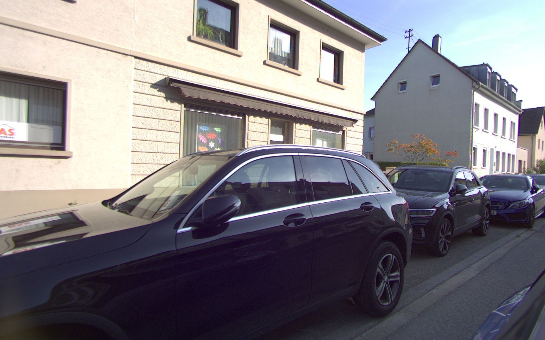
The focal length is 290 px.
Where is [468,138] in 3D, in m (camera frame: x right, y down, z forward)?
(14.78, -2.33, 22.16)

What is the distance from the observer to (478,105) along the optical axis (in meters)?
23.3

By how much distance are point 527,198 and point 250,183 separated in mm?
8525

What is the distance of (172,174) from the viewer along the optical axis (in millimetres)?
2384

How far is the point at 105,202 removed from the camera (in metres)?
2.59

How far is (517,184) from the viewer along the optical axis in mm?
9680

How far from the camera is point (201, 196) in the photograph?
334cm

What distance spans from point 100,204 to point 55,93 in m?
5.37

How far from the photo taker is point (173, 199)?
324 cm

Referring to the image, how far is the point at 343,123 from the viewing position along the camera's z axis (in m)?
11.7

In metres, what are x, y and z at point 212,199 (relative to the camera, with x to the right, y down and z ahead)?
(-0.70, 0.33, 3.37)

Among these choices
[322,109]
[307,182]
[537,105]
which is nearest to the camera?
[307,182]

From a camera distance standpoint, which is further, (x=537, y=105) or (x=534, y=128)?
(x=537, y=105)

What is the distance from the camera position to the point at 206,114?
8830 millimetres

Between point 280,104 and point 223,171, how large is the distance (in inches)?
308

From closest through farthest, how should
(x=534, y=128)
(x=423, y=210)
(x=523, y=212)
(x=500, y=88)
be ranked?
1. (x=423, y=210)
2. (x=523, y=212)
3. (x=500, y=88)
4. (x=534, y=128)

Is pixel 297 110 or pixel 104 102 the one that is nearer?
pixel 104 102

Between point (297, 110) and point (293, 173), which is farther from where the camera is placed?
point (297, 110)

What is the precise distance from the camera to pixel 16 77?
565 cm

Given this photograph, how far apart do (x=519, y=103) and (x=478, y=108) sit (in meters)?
12.3

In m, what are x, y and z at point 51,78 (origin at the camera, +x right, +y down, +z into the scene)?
(-4.52, -1.80, 5.86)

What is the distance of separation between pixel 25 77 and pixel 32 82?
15cm

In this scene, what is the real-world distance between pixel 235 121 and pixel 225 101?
1.12 m
